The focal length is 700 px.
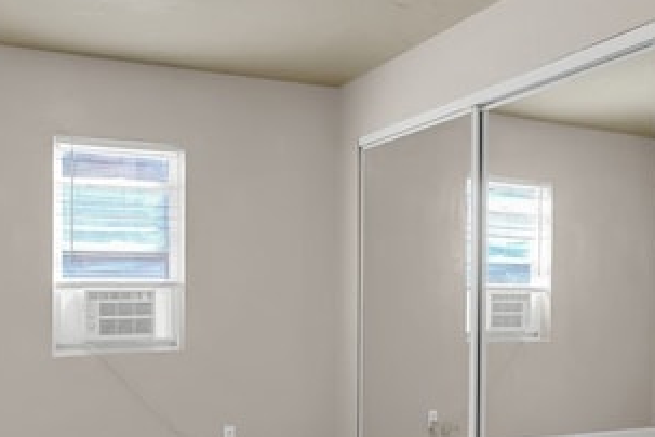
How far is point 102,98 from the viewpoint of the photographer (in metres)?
4.07

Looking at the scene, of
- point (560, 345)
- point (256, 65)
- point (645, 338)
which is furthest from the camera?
point (256, 65)

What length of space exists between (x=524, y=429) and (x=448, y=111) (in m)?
1.69

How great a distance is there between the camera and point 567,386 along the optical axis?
3.58m

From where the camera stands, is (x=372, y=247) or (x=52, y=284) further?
(x=372, y=247)

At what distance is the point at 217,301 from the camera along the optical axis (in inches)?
171

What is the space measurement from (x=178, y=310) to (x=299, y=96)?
64.8 inches

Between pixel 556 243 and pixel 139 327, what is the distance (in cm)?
233

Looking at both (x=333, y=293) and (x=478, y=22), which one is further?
(x=333, y=293)

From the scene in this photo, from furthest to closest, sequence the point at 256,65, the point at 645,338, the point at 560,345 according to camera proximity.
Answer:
the point at 256,65 → the point at 560,345 → the point at 645,338

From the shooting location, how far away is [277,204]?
4647 mm

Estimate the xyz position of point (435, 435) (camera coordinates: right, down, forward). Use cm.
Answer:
(59, 124, 404)

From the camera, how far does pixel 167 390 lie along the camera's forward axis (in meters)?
4.11

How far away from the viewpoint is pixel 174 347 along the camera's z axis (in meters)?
4.19

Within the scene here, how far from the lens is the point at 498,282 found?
12.2 feet

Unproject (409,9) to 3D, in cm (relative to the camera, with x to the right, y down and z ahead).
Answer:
(37, -101, 369)

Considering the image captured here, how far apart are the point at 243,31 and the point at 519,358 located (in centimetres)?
220

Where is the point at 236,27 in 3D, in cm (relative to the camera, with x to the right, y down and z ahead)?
(-49, -99, 375)

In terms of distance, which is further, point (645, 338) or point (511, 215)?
point (511, 215)

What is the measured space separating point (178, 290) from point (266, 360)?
752 mm

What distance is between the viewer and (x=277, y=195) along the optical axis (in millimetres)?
4653

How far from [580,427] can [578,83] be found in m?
1.57

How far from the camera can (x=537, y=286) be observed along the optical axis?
3.67m
